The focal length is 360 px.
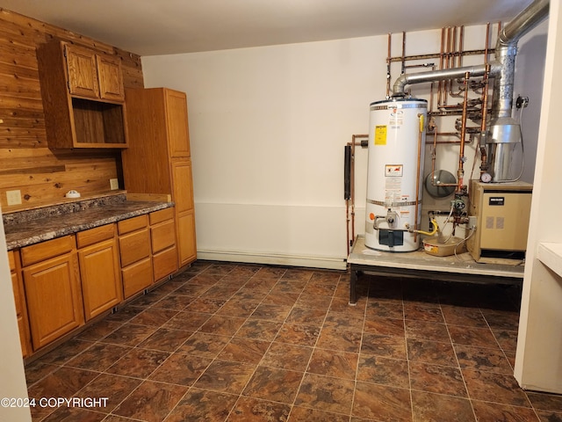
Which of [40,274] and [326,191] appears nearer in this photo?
[40,274]

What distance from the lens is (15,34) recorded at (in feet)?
9.43

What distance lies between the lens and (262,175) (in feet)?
13.7

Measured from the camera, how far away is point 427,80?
10.6ft

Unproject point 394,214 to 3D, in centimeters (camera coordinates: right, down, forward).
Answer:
(99, 3, 311)

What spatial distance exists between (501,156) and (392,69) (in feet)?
4.41

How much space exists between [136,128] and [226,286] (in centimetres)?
189

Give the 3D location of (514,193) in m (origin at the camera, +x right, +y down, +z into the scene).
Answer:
(1.76, -0.13, 2.70)

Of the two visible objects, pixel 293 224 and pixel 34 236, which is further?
pixel 293 224

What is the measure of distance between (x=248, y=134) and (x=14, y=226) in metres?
2.40

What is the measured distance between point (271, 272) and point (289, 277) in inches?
10.6

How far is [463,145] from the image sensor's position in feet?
9.97

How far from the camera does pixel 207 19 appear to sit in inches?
122

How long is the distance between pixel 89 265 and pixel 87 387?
941 millimetres

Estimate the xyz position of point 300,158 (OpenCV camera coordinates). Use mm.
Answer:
(222, -586, 4008)

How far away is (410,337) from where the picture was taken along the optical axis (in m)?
2.63

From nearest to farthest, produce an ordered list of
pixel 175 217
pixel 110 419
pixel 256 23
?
pixel 110 419
pixel 256 23
pixel 175 217

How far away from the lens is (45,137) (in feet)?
10.2

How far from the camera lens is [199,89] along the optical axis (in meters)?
4.20

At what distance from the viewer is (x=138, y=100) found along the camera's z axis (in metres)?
3.68

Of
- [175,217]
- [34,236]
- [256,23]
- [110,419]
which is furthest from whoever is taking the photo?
[175,217]

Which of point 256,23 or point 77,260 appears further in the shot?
point 256,23

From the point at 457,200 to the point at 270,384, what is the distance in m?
2.15
